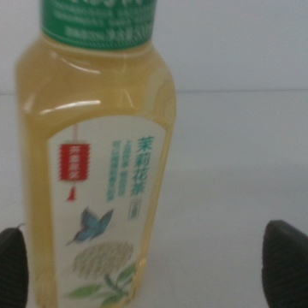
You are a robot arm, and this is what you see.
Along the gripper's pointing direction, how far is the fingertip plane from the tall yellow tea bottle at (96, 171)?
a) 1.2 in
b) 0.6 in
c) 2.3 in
a) 1.2 in
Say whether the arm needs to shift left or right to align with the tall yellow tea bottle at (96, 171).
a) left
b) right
a) left
